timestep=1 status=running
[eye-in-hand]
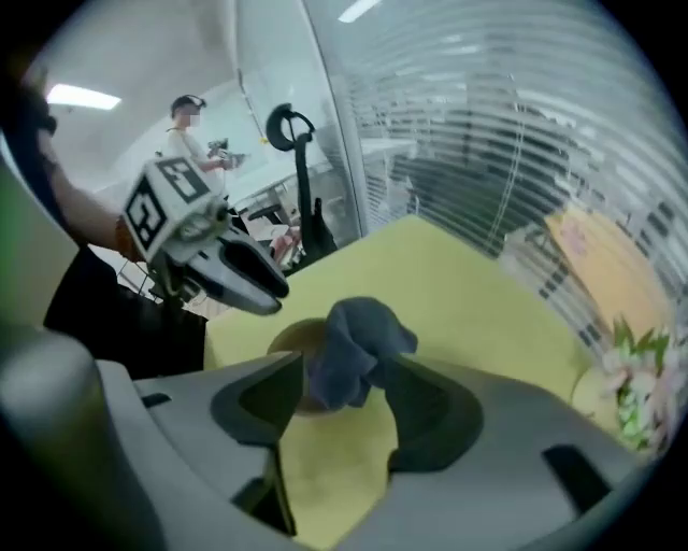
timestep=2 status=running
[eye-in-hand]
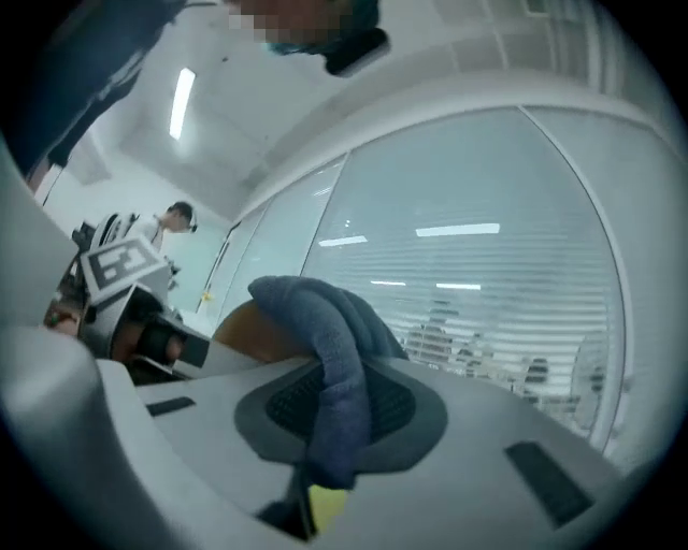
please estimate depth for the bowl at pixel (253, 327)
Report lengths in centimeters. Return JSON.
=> {"result_cm": 10.7}
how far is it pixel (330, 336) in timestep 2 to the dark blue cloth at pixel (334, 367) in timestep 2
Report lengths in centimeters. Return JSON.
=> {"result_cm": 1.7}
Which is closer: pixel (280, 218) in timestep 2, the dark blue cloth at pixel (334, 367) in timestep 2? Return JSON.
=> {"result": "dark blue cloth at pixel (334, 367) in timestep 2"}
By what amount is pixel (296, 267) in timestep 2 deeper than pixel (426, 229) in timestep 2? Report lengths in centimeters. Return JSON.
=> {"result_cm": 32.5}
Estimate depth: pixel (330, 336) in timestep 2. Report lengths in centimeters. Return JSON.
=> {"result_cm": 8.7}
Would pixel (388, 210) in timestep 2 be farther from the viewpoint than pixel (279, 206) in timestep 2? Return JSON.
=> {"result": false}
